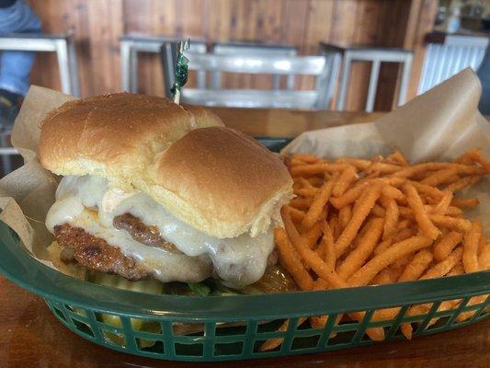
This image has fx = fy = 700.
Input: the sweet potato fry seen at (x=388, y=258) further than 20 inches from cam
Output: no
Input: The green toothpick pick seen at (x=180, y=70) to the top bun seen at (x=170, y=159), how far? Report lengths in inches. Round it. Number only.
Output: 2
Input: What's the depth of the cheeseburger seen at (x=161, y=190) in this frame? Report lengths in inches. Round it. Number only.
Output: 12
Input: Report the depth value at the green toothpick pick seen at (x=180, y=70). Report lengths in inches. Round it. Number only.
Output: 13
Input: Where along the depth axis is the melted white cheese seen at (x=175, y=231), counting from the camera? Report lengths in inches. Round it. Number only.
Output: 12
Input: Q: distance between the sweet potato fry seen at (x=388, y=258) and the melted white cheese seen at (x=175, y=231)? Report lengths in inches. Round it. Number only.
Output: 4
